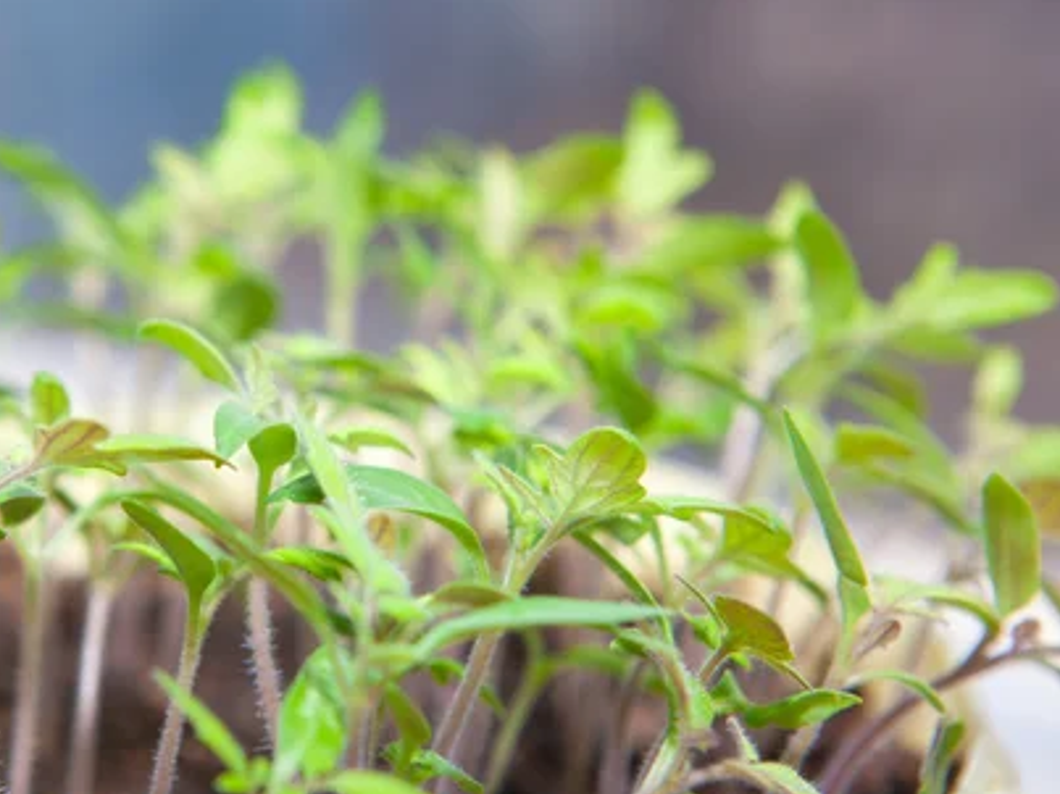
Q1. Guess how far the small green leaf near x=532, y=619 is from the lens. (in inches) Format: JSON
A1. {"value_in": 5.9}

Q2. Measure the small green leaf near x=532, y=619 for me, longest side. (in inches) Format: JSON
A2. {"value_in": 0.7}

